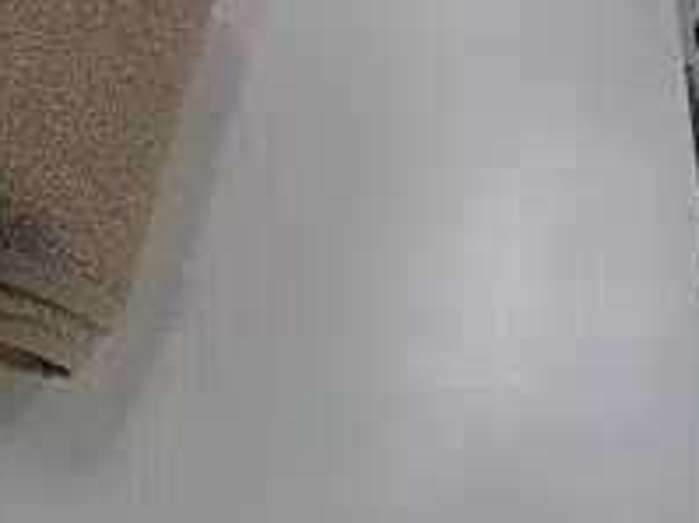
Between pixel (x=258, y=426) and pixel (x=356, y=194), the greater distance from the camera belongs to pixel (x=356, y=194).
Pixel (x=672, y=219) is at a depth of 36 centimetres.
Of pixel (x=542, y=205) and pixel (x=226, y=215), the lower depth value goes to pixel (x=226, y=215).
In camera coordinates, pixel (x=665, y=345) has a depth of 32 centimetres.
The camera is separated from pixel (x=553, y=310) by 31 centimetres.
